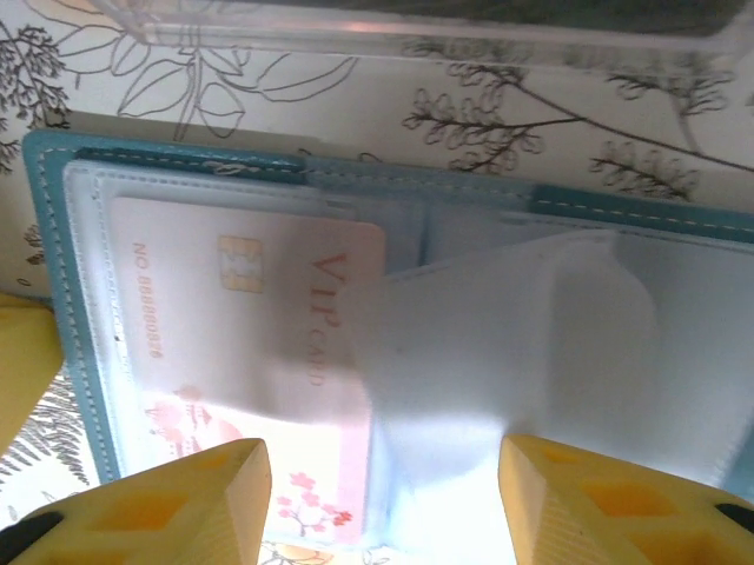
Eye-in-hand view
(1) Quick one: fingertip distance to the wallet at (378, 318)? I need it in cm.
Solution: 2.8cm
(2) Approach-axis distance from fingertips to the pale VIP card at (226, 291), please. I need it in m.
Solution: 0.017m
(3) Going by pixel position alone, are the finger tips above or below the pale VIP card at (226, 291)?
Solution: Below
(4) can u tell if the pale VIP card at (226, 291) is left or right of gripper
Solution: Left
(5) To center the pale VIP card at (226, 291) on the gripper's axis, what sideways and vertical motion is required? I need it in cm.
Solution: Left by 3.3cm; up by 2.9cm
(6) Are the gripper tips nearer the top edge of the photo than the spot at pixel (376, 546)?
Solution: Yes
